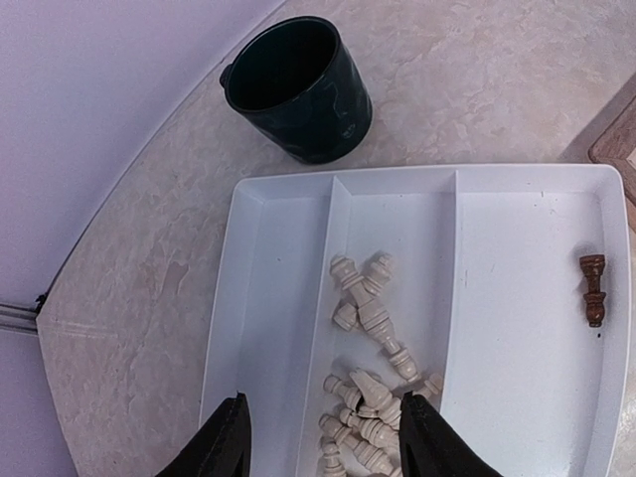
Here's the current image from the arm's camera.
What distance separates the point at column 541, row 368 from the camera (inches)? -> 6.7
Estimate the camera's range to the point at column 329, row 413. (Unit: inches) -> 8.4
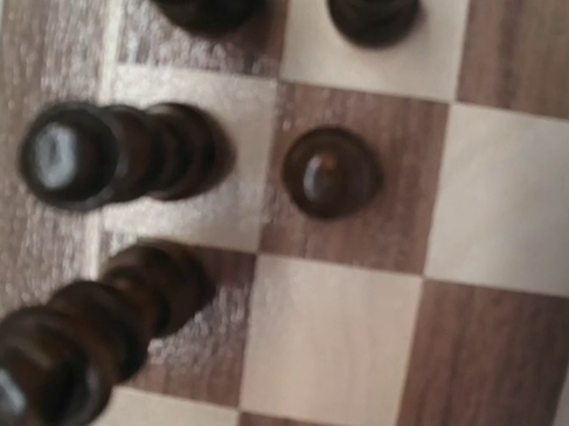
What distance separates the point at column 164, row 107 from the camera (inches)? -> 3.9
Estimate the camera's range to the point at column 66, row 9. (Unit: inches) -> 4.1
